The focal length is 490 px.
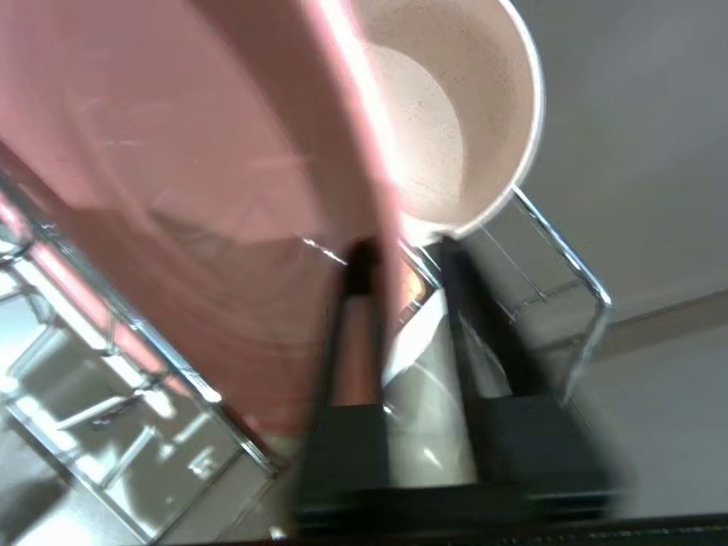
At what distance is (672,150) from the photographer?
310 mm

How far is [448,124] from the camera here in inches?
9.72

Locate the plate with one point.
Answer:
(155, 167)

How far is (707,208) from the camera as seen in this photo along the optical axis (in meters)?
0.32

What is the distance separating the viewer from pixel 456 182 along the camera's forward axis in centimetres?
24.9

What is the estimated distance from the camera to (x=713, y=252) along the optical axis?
13.09 inches

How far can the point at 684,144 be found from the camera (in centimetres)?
30.2

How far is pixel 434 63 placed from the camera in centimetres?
23.5

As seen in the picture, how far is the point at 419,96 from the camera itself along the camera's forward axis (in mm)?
248

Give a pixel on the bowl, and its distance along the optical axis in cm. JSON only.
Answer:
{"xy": [443, 114], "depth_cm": 24.7}
